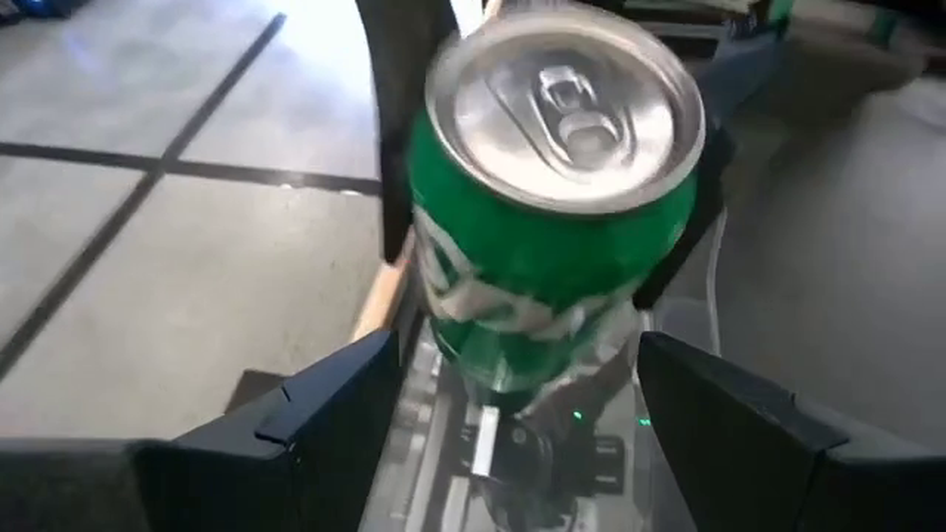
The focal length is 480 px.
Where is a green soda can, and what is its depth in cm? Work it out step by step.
Location: (556, 142)
Edge pixels: (412, 186), (682, 229)
Span in the image = sqrt((682 - 412)**2 + (229 - 186)**2) = 273 px
Real span ~ 5.6 cm
Depth = focal length * real span / span in the image = 480 * 5.6 / 273 = 9.8 cm
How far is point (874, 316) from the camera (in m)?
0.305
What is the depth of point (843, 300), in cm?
31.4
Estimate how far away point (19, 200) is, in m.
1.620
